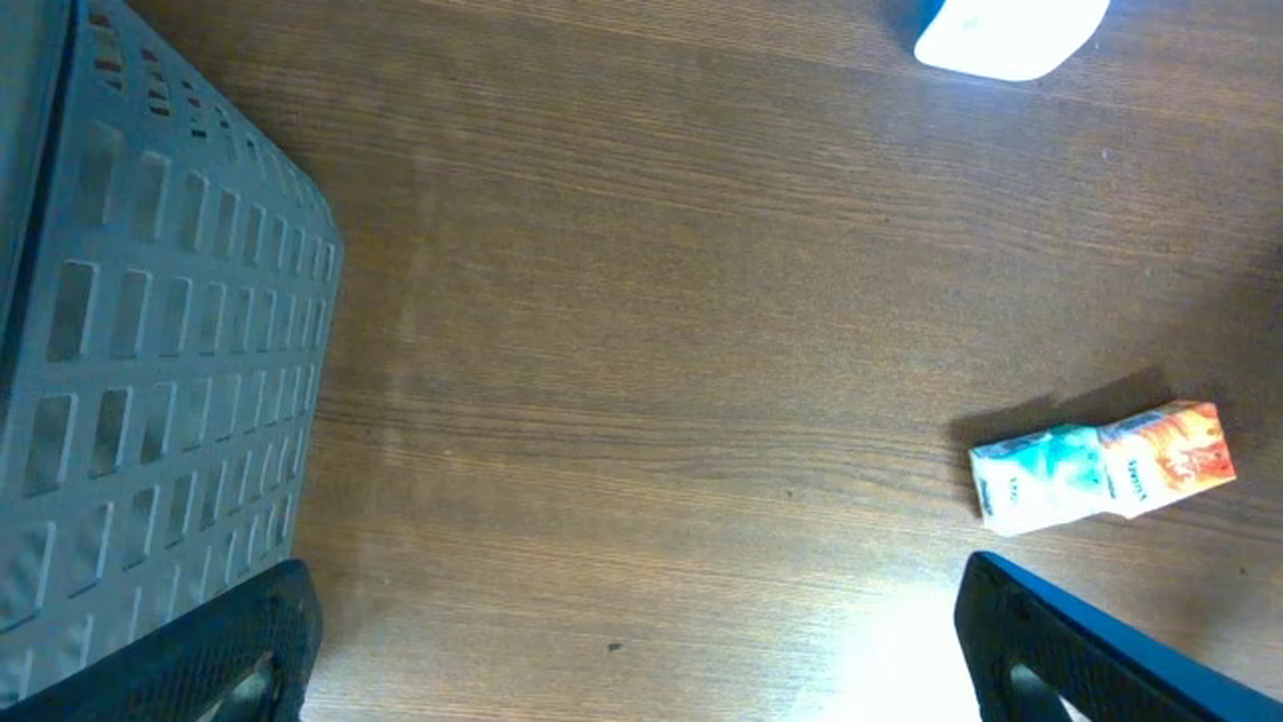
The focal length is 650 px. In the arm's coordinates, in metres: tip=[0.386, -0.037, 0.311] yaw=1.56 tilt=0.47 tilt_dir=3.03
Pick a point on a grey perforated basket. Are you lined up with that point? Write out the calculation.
Grey perforated basket: at (175, 249)
Going straight down, the gripper lands at: (617, 421)
Offset right in the image ~ -0.151 m
Offset up in the image ~ 0.072 m
Image right, in the arm's axes = (cos(yaw), sin(yaw)) = (cos(1.56), sin(1.56)) = (0.011, 1.000)
Image up, in the arm's axes = (-sin(yaw), cos(yaw)) = (-1.000, 0.011)
Move = offset right * image right + offset up * image up = -0.151 * (0.011, 1.000) + 0.072 * (-1.000, 0.011) = (-0.074, -0.150) m
Target = tip + move = (0.386, -0.037) + (-0.074, -0.150) = (0.312, -0.187) m
Length of the move = sqrt((-0.074)**2 + (-0.150)**2) = 0.167 m
Lined up (within 0.02 m)? 0.167 >= 0.02, so no
